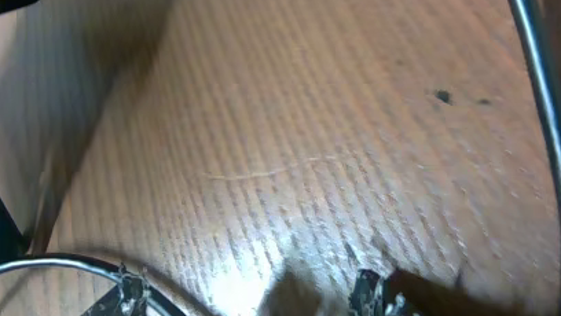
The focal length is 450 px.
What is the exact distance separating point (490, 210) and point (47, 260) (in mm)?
142

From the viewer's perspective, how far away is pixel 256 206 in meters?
0.121

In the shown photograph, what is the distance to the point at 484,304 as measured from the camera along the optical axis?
90mm

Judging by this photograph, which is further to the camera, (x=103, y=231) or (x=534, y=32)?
(x=103, y=231)

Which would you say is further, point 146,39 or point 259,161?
point 146,39

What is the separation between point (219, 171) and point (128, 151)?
0.138 feet

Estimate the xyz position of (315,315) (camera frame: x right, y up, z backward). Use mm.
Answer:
(8, -37, -106)

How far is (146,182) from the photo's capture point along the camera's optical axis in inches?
5.70

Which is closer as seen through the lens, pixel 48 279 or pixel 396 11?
pixel 396 11

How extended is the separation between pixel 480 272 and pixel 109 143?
126 millimetres

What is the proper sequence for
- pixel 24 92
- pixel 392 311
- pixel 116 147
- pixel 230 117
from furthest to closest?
1. pixel 24 92
2. pixel 116 147
3. pixel 230 117
4. pixel 392 311

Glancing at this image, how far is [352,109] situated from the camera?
11.4 cm

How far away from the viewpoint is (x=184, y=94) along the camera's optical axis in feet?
0.478

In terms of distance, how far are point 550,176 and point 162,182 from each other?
103 millimetres

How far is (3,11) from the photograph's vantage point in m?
0.169

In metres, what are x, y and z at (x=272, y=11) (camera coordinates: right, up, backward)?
(-0.003, 0.044, -0.135)

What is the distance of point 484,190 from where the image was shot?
3.73 inches

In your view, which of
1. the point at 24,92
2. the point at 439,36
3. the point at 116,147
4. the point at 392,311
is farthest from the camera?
the point at 24,92

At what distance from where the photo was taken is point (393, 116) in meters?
0.108

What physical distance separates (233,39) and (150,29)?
0.138ft

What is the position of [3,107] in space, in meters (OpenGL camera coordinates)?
(-0.137, 0.025, -0.208)

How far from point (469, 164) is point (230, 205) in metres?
0.062

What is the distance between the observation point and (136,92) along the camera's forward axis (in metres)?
0.158
